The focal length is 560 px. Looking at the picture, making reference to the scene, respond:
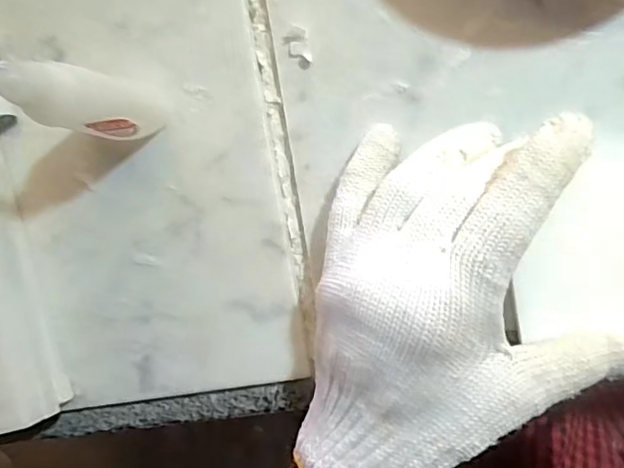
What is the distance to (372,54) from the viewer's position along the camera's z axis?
251mm

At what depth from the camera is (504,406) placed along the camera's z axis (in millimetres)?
205

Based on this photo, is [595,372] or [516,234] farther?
[595,372]

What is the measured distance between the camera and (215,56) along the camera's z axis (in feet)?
0.865

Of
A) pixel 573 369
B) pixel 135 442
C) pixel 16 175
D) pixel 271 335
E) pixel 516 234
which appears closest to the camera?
pixel 516 234

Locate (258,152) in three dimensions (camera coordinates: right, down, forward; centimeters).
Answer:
(-2.5, -3.8, 26.1)

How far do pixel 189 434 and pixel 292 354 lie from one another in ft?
3.590

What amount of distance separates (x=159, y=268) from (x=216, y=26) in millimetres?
118

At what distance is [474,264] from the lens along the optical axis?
18.8 cm

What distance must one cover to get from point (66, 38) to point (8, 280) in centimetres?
12.3

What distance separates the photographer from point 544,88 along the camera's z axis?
235 mm

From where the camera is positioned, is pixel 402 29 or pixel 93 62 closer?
pixel 402 29

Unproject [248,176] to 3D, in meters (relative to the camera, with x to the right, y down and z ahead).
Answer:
(-0.029, -0.027, 0.262)

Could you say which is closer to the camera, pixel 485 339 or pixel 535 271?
pixel 485 339

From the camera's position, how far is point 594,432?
0.436 m

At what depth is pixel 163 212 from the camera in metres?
0.269

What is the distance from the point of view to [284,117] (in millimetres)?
263

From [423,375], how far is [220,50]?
17.3 centimetres

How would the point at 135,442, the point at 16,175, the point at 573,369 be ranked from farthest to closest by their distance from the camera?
the point at 135,442 > the point at 16,175 > the point at 573,369

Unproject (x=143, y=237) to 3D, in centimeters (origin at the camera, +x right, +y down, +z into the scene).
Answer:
(-8.0, 0.2, 27.1)

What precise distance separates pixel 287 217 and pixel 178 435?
1.105m

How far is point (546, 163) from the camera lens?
0.185 m

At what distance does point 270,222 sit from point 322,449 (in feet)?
0.331
